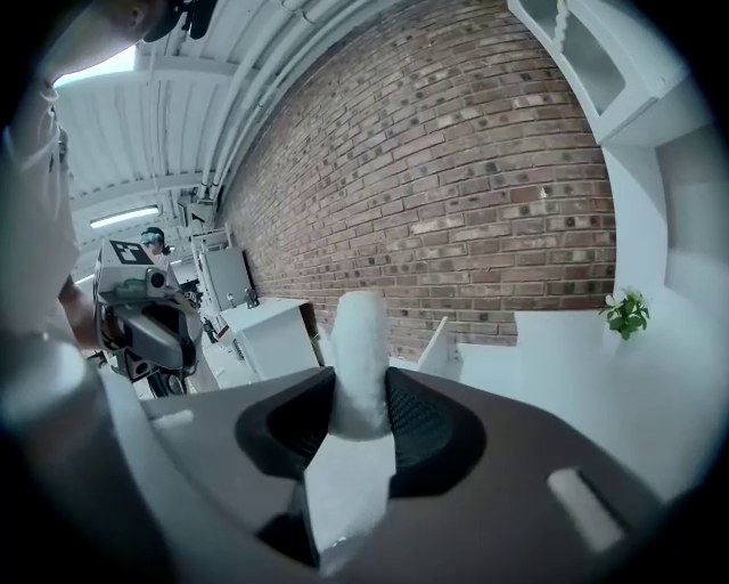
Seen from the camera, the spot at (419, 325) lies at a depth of 0.870 m.
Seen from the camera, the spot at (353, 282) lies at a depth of 1.058 m.
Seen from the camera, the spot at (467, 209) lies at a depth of 0.578 m.
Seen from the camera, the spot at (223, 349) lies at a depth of 2.375 m.
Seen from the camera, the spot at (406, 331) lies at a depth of 0.934 m.
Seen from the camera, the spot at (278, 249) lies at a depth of 1.514 m.
